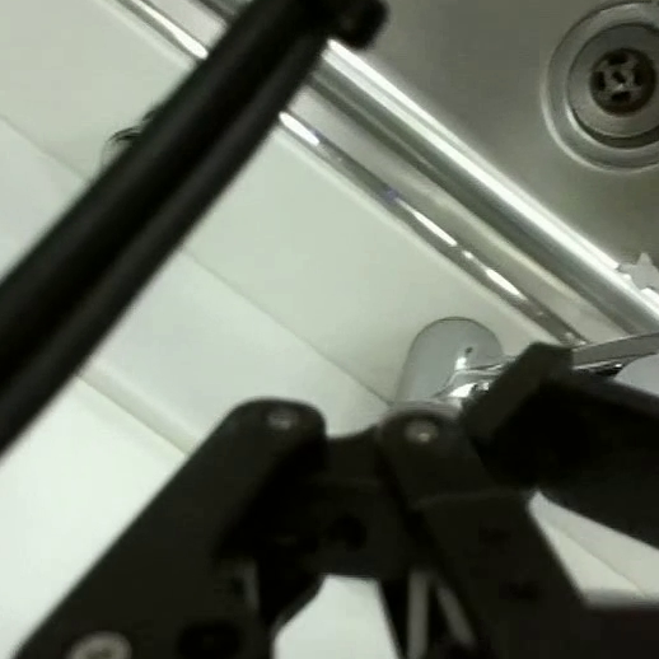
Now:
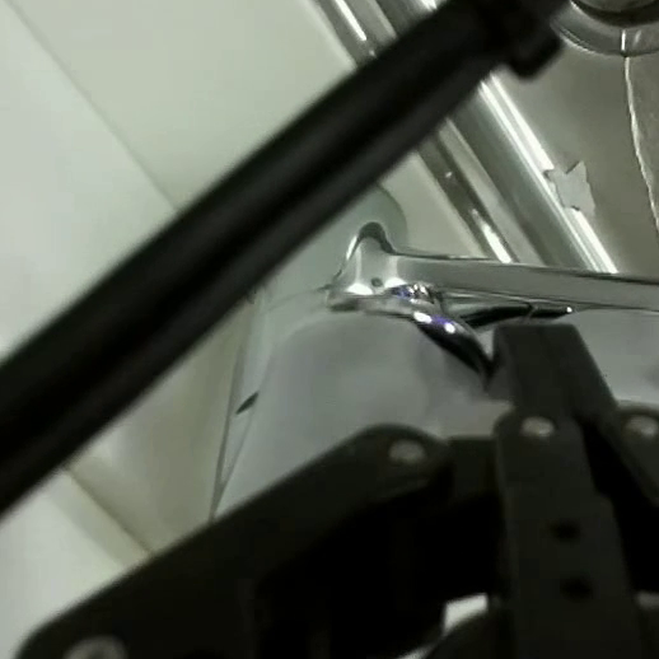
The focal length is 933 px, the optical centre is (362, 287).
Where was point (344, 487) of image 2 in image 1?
on the gripper
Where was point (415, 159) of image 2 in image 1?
[490, 295]
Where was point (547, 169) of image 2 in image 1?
[616, 267]
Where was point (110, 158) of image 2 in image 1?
[298, 350]
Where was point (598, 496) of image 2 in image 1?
on the gripper
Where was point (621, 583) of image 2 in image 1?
on the gripper
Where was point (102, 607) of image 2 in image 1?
on the gripper
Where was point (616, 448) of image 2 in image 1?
on the gripper
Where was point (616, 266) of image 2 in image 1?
out of view
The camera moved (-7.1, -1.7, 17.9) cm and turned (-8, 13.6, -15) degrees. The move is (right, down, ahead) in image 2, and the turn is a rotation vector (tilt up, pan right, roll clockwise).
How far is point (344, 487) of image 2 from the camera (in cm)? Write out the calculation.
In image 1: it moves with the camera, so can't triangulate
Estimated depth ≈ 11.2 cm
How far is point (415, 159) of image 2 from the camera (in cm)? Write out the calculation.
In image 1: (490, 295)
Lens distortion: small
Without the rotation = (490, 295) rotated by (8, -13.6, 15) degrees = (280, 169)
Shift in x = 280 − 415 = -135 px
Pixels from centre = 280 − 362 = -82 px
Depth = (focal length × move right − pixels from centre × move ahead) / shift = (933 × (-7.1) − (-82) × 17.9) / (-135) = (-6624.3 − (-1467.8)) / (-135) = -5156.5 / (-135) = 38.2 cm
